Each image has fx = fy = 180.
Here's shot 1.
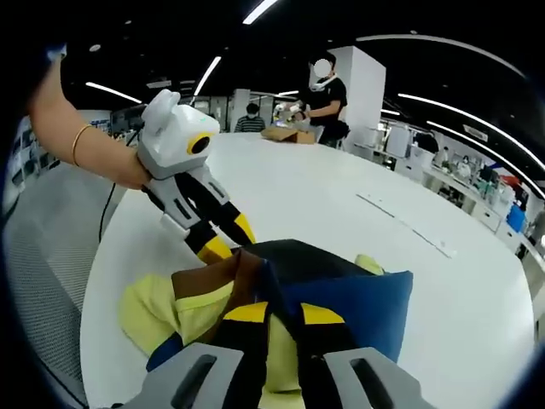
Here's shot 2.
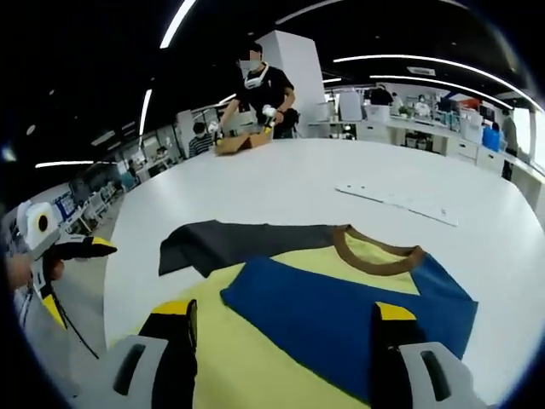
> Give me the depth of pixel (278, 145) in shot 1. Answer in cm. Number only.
103.7
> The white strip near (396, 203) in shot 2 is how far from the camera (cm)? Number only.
30.7
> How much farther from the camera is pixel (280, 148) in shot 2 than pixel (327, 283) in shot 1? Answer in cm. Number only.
83.0
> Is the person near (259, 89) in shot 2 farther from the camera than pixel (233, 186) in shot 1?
yes
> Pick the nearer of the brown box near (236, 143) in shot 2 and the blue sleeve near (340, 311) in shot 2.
blue sleeve
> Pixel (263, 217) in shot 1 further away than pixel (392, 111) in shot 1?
no
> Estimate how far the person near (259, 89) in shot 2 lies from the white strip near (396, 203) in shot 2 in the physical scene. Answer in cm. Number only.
131.4
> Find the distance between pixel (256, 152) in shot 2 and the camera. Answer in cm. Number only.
96.7
